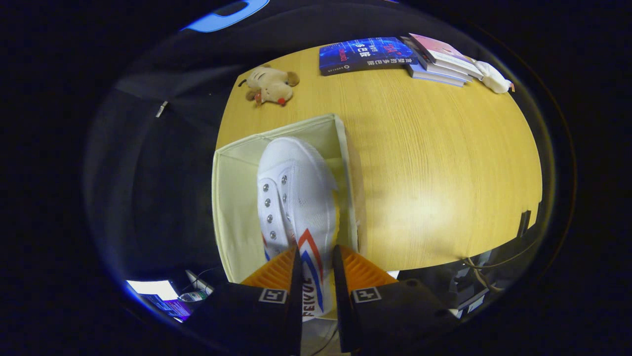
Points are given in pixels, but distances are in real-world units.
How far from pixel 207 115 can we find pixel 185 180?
0.43 metres

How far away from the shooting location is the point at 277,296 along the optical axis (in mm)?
63

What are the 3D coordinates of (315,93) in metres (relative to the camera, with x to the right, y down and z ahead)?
(-0.014, -0.271, 0.359)

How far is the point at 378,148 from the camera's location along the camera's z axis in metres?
0.30

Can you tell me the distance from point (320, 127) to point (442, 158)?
0.26 metres

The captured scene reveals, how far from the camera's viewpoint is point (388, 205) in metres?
0.28

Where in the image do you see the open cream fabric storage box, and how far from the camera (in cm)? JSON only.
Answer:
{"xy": [232, 198], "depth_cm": 23.4}

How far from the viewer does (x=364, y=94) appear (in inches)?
12.51

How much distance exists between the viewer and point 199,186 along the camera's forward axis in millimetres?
680

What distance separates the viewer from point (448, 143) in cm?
24.8

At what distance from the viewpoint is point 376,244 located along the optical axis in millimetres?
284

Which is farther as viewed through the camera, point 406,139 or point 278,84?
point 278,84

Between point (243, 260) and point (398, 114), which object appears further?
point (398, 114)

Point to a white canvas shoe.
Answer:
(296,198)

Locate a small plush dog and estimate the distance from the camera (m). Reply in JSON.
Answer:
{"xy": [269, 85], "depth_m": 0.339}

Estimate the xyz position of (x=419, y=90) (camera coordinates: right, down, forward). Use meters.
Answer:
(0.239, -0.259, 0.271)

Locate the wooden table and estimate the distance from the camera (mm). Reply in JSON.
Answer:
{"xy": [434, 163], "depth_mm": 259}

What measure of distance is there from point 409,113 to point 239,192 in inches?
14.97

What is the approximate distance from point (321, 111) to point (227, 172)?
0.26 m

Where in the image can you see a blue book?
(365,55)

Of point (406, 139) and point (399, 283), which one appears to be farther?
point (406, 139)

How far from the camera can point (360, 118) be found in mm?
316
